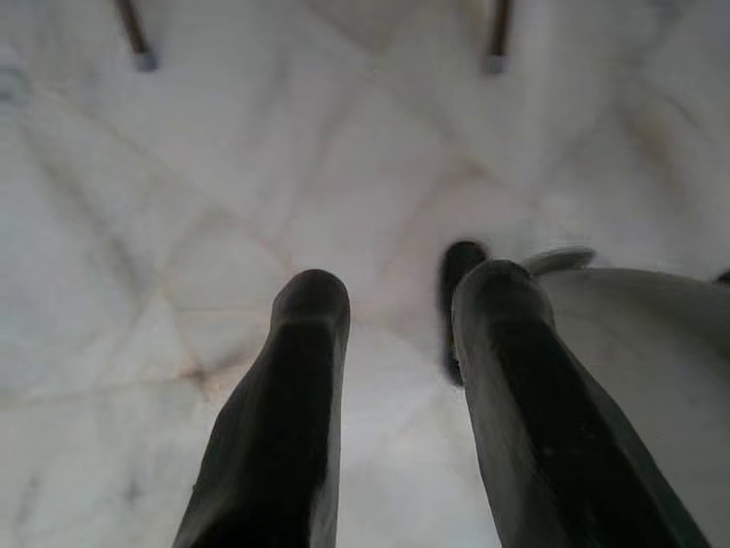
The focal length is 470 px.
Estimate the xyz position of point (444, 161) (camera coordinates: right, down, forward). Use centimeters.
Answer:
(9.5, -14.1, 59.0)

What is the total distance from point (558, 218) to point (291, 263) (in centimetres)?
35.1

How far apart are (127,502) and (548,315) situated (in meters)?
0.791

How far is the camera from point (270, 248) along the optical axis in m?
0.622

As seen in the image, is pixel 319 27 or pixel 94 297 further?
pixel 94 297

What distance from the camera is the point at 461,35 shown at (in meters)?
0.574

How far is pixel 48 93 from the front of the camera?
0.634 metres

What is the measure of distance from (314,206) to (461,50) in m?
0.269

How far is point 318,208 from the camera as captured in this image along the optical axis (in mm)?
610

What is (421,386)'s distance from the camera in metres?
0.621

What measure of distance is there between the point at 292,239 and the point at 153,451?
1.232 ft

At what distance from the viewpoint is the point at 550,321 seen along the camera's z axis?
0.263 ft

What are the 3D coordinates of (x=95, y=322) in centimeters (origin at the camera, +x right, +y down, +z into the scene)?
(-39.4, 7.2, 65.9)

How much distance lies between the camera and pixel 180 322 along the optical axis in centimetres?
64.5

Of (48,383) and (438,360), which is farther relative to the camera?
(48,383)

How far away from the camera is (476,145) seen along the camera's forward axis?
0.585m

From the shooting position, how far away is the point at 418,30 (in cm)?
57.8

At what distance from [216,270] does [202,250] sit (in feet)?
0.107

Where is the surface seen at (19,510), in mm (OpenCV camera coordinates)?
(-533, 364, 700)

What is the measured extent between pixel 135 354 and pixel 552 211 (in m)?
0.604
